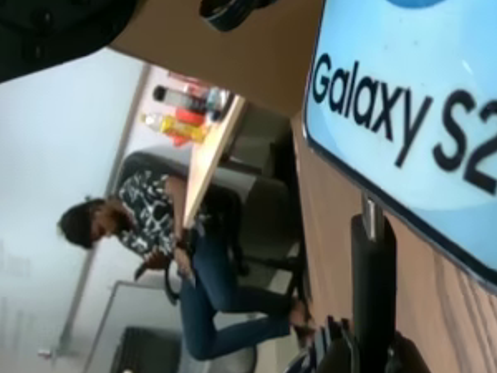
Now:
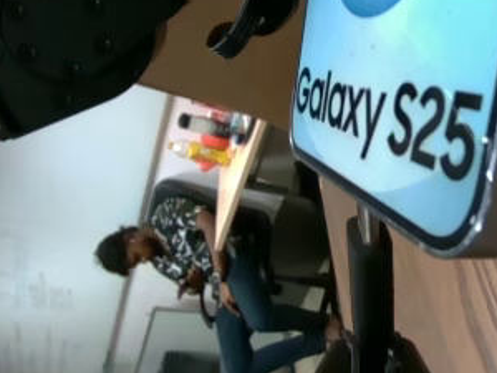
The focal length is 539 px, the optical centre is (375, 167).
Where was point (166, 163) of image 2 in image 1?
[138, 135]
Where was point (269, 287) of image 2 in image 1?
[236, 268]
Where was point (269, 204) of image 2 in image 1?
[241, 184]
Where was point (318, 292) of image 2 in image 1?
[286, 275]
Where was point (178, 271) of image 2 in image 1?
[143, 245]
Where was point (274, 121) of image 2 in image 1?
[257, 101]
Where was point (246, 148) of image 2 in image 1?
[221, 125]
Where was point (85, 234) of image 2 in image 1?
[48, 203]
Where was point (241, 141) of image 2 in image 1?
[216, 118]
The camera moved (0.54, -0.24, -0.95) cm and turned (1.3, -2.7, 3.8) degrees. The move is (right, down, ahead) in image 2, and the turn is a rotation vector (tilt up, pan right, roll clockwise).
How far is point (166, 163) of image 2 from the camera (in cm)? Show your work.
In image 1: (138, 135)
Lens distortion: small
Without the rotation = (138, 135) rotated by (-1.3, 2.7, -3.8) degrees = (167, 162)
Parallax in x = 167 - 166 = 1 px, too small to triangulate
Depth ~ 241.2 cm
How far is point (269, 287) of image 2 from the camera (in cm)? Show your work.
In image 1: (236, 268)
Lens distortion: small
Without the rotation = (236, 268) rotated by (-1.3, 2.7, -3.8) degrees = (270, 288)
Parallax in x = 270 - 269 = 1 px, too small to triangulate
Depth ~ 222.6 cm
